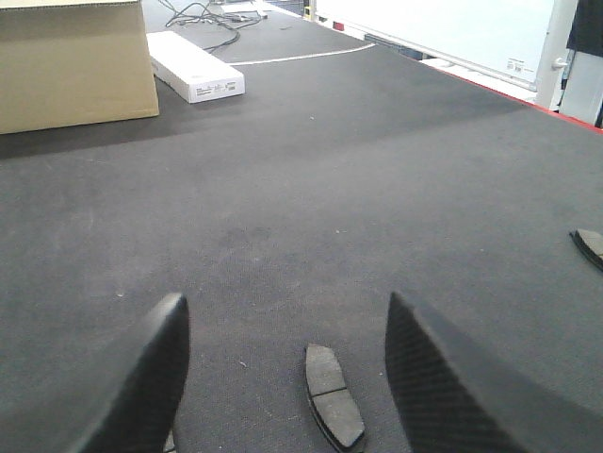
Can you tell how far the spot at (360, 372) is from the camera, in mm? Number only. 431
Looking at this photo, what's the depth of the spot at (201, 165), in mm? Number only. 796
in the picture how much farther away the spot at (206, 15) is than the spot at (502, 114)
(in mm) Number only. 1011
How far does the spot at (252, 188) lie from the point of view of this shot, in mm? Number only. 725
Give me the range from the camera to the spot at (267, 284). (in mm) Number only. 533
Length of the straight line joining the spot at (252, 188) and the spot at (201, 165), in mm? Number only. 125
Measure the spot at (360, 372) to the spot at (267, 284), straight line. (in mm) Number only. 151
